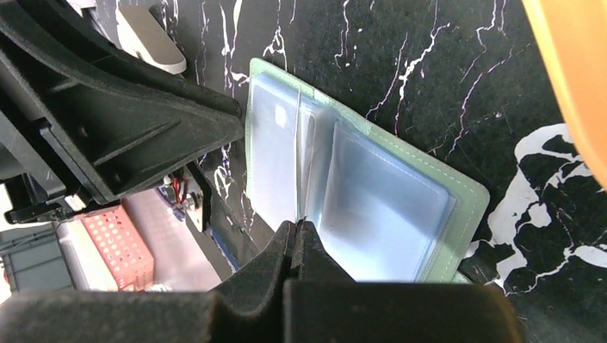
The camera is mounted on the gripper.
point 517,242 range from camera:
12.8 centimetres
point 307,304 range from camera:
3.2 centimetres
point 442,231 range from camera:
14.7 centimetres
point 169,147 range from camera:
21.4 centimetres
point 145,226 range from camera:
71.2 centimetres
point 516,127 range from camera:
11.9 centimetres
